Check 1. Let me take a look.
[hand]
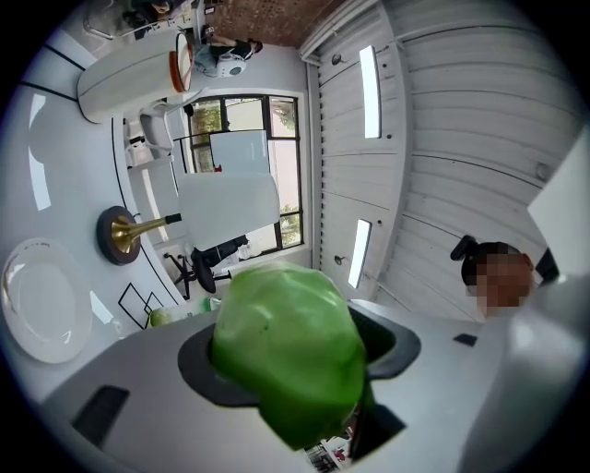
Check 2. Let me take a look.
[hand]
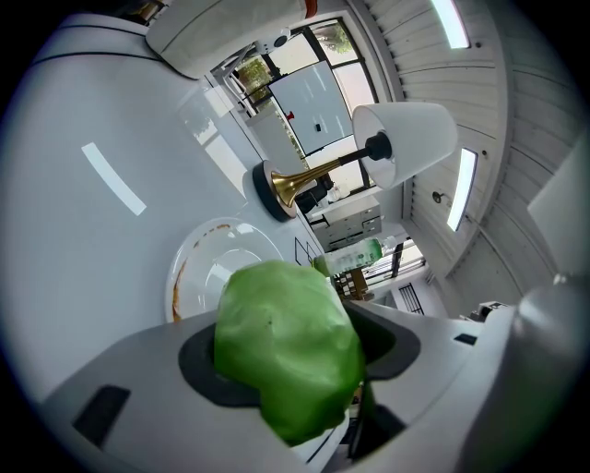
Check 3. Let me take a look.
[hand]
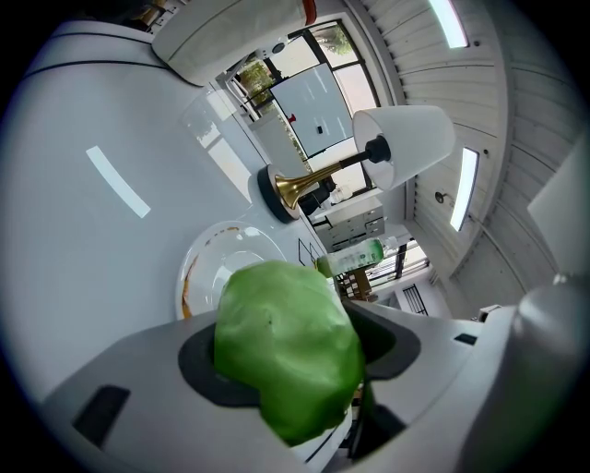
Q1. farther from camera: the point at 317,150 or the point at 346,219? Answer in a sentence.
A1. The point at 346,219 is further away.

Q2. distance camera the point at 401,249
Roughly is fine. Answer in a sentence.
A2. The camera is 4.5 m from the point at 401,249.

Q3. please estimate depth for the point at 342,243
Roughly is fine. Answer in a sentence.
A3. The camera is 3.4 m from the point at 342,243.

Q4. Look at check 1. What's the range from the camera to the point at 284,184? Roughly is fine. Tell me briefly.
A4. Approximately 3.1 m.

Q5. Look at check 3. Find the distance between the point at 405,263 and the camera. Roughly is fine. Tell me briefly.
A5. Somewhere near 5.1 m.

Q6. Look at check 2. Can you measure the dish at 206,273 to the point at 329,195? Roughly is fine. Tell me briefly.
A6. Best guess: 2.7 m.

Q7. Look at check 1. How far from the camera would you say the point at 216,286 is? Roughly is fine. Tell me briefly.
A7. Estimated at 2.5 m.

